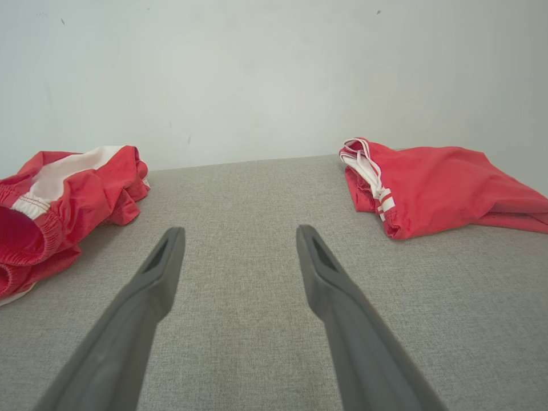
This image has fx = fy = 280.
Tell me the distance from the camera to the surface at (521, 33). approximately 0.573 m
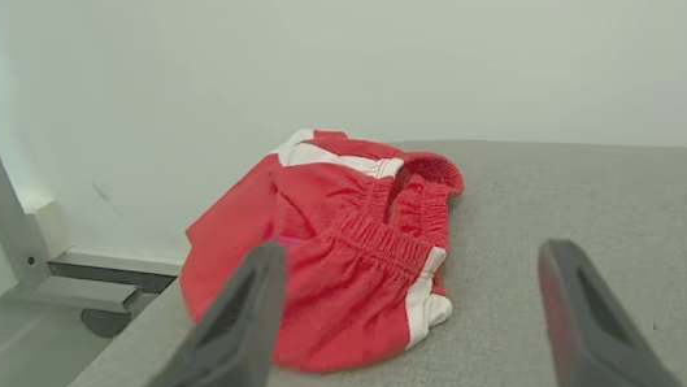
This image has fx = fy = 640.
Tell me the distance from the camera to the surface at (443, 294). approximately 0.340 m
